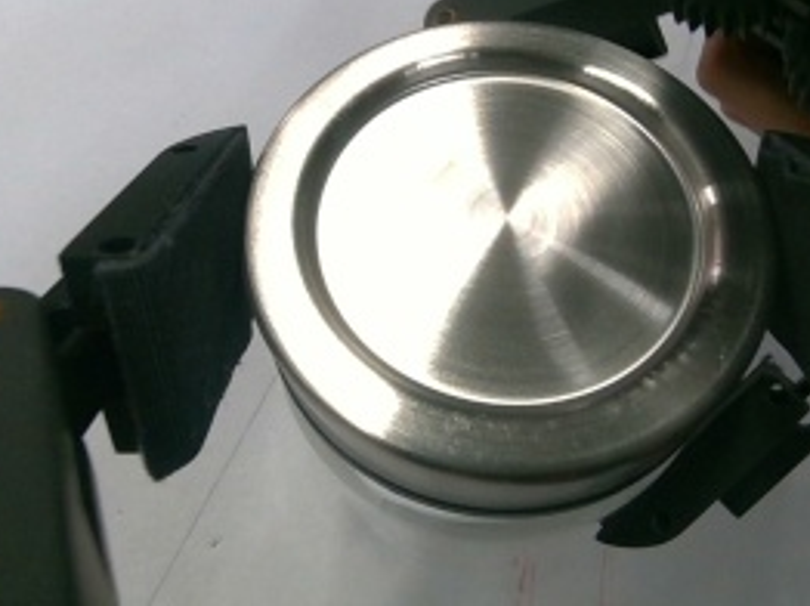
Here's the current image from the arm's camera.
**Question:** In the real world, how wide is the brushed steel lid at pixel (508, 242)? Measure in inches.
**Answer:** 2.6 inches

